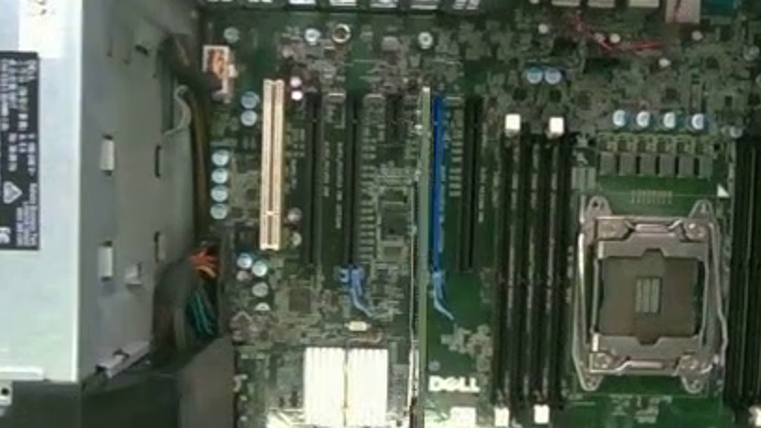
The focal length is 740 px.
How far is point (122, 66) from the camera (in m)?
0.28
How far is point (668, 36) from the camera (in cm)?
38.2
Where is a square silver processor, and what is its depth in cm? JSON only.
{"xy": [647, 316], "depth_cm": 38.7}
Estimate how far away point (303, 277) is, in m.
0.39
